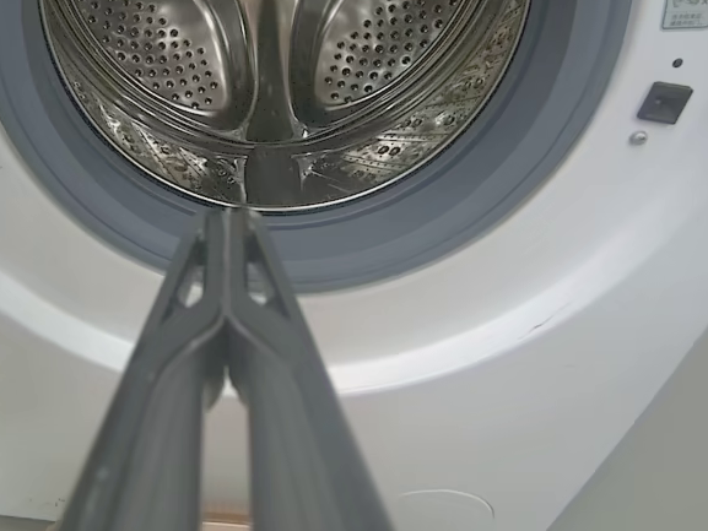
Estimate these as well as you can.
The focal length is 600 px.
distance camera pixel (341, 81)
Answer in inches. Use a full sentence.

Pixel (341, 81) lies at roughly 28.4in from the camera.

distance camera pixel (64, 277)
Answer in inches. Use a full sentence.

Pixel (64, 277) lies at roughly 15.1in from the camera.

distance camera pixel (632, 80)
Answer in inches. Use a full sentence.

Pixel (632, 80) lies at roughly 13.7in from the camera.

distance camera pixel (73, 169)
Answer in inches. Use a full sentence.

Pixel (73, 169) lies at roughly 13.2in from the camera.

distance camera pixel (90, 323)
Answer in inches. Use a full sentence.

Pixel (90, 323) lies at roughly 16.0in from the camera.

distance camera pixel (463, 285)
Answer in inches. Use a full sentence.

Pixel (463, 285) lies at roughly 16.8in from the camera.

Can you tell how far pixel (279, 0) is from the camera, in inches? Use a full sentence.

Pixel (279, 0) sits 25.5in from the camera.

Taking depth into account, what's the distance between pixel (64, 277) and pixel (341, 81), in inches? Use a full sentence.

The Euclidean distance from pixel (64, 277) to pixel (341, 81) measures 17.6in.

